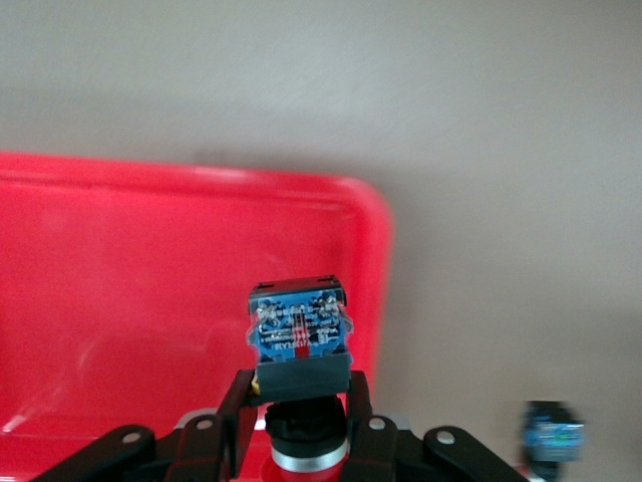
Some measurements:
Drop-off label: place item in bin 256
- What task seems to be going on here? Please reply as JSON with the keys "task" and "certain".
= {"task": "unclear, the gripper is positioned over or near a tray with no object plainly held", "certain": false}
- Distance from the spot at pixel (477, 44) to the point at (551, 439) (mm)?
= 321
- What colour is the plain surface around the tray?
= Pale grey
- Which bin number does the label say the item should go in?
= The label says the item should go in bin 256.
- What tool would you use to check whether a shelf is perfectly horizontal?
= A spirit level
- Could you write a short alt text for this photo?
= A robot gripper with small circuit boards on it hovers by a shiny tray on a pale surface.
